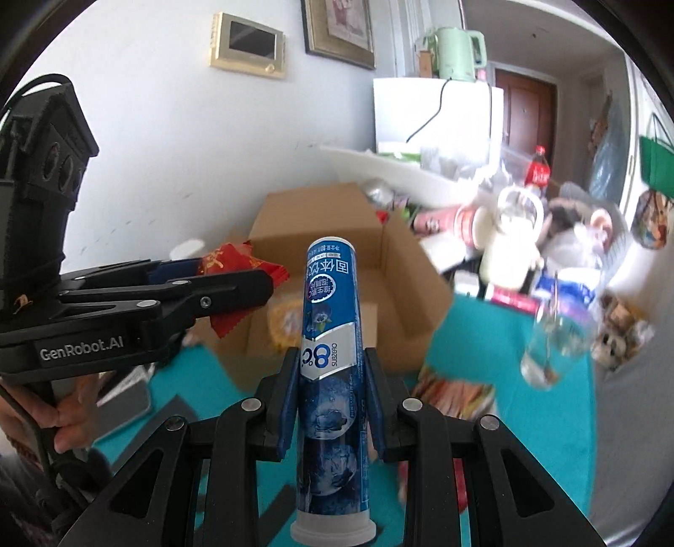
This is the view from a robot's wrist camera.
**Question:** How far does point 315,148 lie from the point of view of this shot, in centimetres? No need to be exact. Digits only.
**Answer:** 75

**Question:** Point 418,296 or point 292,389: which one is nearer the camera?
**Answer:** point 292,389

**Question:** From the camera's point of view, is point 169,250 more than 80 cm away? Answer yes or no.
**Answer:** No

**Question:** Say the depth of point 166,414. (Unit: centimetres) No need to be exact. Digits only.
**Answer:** 27

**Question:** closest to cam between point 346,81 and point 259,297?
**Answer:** point 259,297

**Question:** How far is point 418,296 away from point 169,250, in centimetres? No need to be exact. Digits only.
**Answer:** 46

